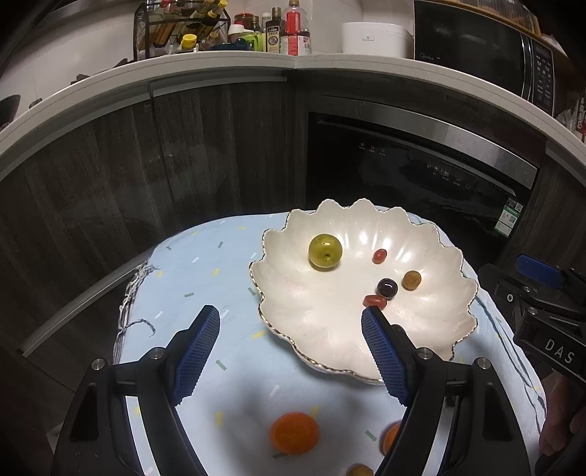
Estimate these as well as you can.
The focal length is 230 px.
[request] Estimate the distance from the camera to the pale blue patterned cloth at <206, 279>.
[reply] approximately 12.5 in
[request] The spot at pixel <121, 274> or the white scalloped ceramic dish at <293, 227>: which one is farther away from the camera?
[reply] the spot at pixel <121, 274>
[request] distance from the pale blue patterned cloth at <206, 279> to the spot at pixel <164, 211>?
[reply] approximately 8.9 in
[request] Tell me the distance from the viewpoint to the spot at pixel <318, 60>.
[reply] approximately 15.8 in
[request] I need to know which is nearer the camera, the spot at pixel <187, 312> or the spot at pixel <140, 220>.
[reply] the spot at pixel <187, 312>
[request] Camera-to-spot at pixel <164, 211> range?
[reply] approximately 17.0 in
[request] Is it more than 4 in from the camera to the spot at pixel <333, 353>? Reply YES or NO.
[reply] YES
